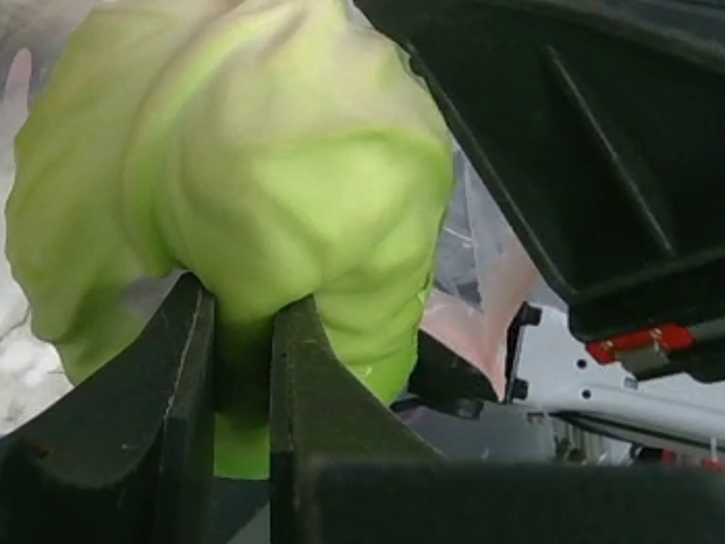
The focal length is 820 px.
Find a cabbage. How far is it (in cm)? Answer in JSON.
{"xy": [252, 142], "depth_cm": 12.5}
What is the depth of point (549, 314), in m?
0.505
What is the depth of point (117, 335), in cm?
14.6
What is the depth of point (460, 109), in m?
0.162
